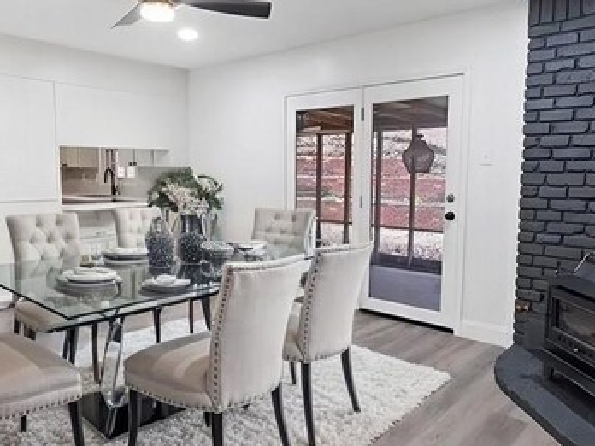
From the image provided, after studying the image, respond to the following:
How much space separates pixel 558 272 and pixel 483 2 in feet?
6.33

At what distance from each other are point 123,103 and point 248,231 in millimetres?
1933

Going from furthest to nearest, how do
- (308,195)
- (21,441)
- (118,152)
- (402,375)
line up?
(118,152), (308,195), (402,375), (21,441)

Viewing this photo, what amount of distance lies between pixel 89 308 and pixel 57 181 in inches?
127

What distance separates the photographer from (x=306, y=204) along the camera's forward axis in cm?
491

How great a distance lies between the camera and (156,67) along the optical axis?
5624 millimetres

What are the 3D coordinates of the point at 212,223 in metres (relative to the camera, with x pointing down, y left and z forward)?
(0.00, 0.97, 5.68)

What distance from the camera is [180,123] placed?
19.4 ft

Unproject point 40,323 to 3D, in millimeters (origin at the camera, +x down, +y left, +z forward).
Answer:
(541, 1382, 2665)

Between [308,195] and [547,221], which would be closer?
[547,221]

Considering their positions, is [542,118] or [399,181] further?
[399,181]

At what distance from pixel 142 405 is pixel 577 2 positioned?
3.48m

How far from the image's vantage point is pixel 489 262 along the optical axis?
368cm

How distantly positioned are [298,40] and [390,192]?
162 centimetres

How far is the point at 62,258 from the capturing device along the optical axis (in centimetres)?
318

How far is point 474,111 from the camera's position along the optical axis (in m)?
3.67

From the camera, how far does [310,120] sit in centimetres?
476

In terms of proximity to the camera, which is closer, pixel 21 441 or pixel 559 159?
pixel 21 441

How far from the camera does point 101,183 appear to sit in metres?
5.89

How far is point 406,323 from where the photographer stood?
13.6ft

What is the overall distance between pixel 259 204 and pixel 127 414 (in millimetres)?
3038

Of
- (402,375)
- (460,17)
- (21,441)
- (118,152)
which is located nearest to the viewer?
(21,441)

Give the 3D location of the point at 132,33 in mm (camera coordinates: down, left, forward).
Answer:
(-1655, 1439, 4321)
